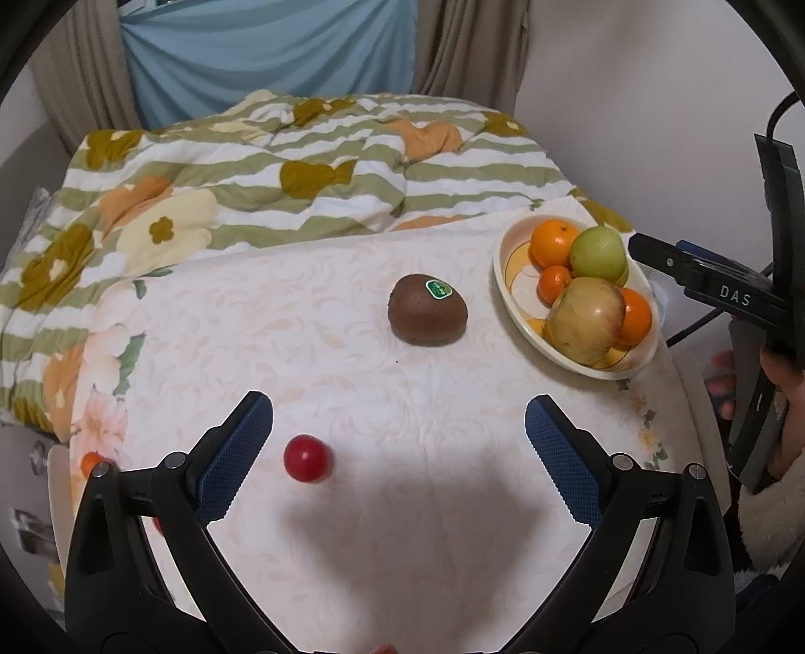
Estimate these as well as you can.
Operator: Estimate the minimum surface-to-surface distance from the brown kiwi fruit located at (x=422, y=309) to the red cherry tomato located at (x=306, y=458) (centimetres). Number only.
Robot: 9.9
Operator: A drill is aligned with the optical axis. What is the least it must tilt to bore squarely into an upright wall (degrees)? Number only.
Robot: 60
